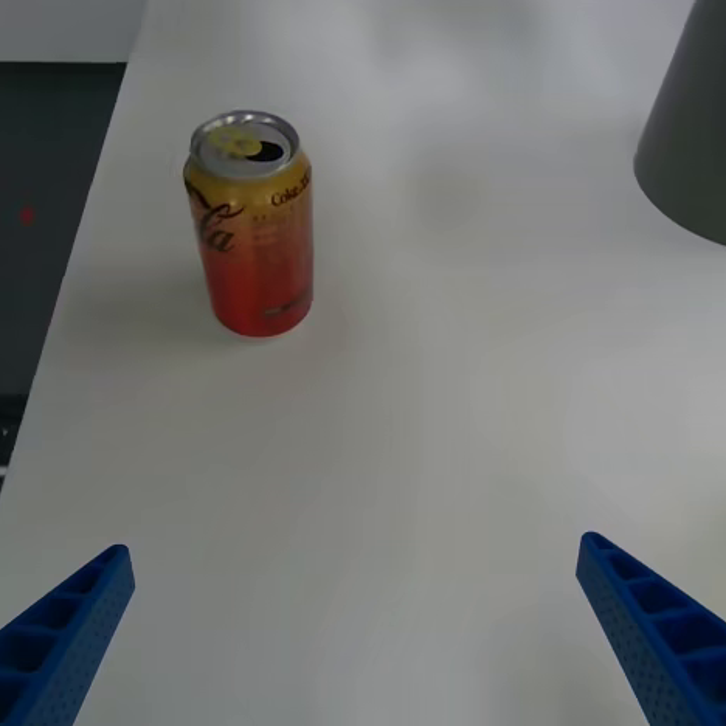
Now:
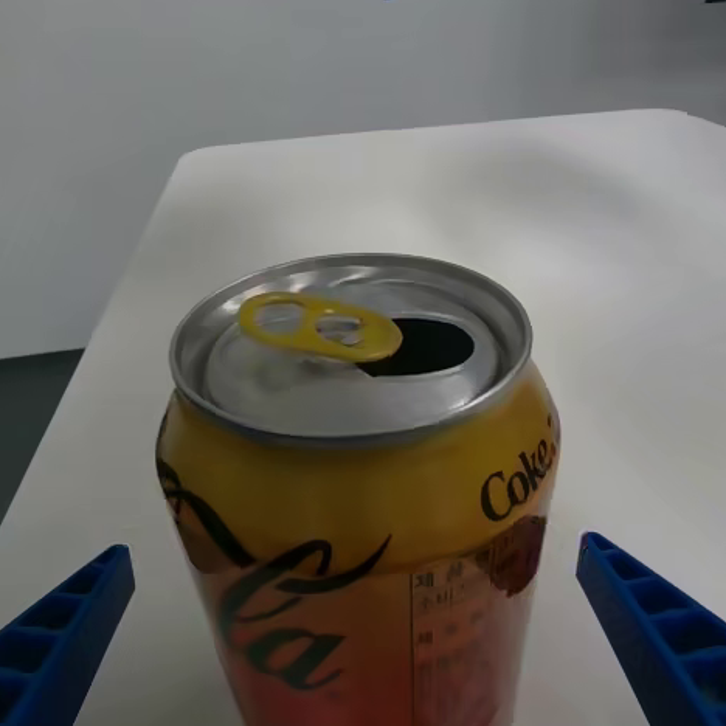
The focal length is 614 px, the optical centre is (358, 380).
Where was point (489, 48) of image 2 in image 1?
out of view
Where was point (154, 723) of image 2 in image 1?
[170, 294]
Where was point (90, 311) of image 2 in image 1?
[79, 30]
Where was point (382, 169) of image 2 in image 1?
out of view
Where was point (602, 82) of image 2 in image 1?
out of view
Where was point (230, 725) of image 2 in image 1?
[202, 298]
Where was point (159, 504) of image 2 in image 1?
[169, 207]
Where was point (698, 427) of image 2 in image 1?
[472, 205]
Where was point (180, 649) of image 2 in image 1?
[181, 270]
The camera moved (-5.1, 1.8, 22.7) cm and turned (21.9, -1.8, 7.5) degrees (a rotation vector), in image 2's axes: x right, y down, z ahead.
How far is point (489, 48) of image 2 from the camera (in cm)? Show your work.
Same point in image 1: out of view, so can't triangulate
Depth by eye ≈ 129.9 cm
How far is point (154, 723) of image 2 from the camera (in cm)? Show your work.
Same point in image 1: (170, 294)
Lens distortion: small
With the camera's turn undone = (170, 294) rotated by (-21.9, 1.8, -7.5) degrees = (192, 556)
Parallax in y = 556 - 723 = -167 px
Pixels from centre = 556 - 380 = 176 px
Depth = (focal length * move down - pixels from centre * move ahead) / parallax = (614 * 1.8 - 176 * 22.7) / (-167) = (1105.2 - 3995.2) / (-167) = -2890 / (-167) = 17.3 cm
